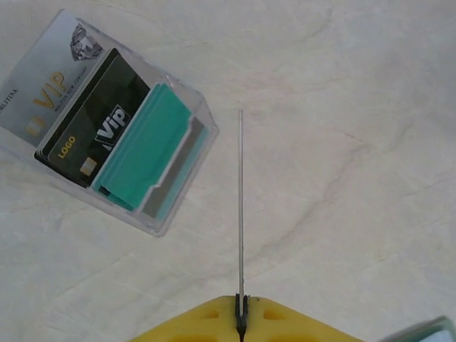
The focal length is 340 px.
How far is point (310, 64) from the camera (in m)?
0.330
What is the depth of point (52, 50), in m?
0.218
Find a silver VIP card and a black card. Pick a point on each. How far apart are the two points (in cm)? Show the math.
Silver VIP card: pixel (27, 104), depth ≈ 21.4 cm
Black card: pixel (83, 140), depth ≈ 22.3 cm
Gap across the image ≈ 3.9 cm
Depth gap = 22.3 − 21.4 = 0.9 cm
Straight-line distance = √(gap across the image² + depth gap²) = √(3.9² + 0.9²) = 4.0 cm
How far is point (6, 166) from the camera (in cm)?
26.0
